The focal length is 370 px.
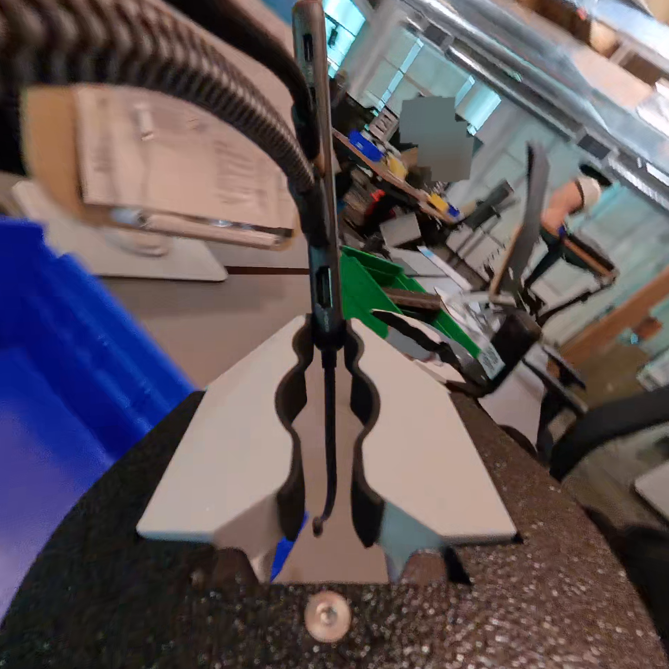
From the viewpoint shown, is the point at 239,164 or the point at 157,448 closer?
the point at 157,448

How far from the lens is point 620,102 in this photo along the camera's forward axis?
15.392 ft

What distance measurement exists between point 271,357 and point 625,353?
5.973m

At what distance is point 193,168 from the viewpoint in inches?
15.45

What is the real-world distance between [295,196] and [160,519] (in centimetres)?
9.0

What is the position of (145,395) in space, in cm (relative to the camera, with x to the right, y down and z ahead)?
(-12.8, 4.4, 24.8)

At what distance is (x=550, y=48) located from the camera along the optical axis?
4.934 m

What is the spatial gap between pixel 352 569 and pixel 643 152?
6750mm

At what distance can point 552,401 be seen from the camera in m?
1.213

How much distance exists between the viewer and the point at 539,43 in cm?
501.4

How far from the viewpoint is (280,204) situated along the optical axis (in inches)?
20.39

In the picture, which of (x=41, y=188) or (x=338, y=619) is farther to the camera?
(x=41, y=188)

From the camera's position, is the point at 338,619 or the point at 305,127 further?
the point at 305,127

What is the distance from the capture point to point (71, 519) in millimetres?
63

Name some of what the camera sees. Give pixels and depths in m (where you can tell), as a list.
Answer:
- thick braided cable (87, 40)
- slim dark USB hub (325, 193): 0.123 m
- green bin (371, 295): 0.651 m

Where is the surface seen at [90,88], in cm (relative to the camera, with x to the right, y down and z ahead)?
(-19.1, -19.0, 30.6)

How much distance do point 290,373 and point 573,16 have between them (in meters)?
6.748

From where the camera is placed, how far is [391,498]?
6.8 centimetres
